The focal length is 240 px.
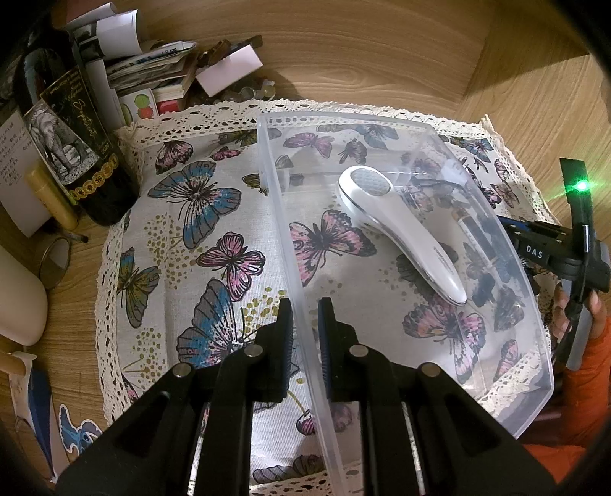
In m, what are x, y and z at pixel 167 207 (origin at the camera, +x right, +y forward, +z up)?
(-0.125, 0.183, 0.035)

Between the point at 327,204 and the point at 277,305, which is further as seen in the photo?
the point at 327,204

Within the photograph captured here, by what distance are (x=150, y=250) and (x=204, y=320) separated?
0.081 meters

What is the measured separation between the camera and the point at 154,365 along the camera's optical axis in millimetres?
121

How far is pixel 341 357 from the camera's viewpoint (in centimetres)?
7.6

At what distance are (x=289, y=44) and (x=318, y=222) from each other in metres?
0.265

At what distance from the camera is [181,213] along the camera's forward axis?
7.27 inches

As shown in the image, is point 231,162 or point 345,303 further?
point 231,162

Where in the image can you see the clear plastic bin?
[382, 126]

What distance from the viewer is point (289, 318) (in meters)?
0.098

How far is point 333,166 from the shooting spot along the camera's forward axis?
0.207 m

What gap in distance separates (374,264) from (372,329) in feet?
0.173

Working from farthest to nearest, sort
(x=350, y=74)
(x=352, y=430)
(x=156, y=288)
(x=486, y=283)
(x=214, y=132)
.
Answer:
(x=350, y=74) → (x=214, y=132) → (x=486, y=283) → (x=156, y=288) → (x=352, y=430)

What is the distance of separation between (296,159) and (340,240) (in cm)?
7.8

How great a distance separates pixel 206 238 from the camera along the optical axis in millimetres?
177

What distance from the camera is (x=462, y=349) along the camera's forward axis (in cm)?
15.0

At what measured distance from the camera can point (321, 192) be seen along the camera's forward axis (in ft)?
0.695

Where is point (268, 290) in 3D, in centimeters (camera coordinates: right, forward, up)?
(-2.6, 16.1, -3.1)
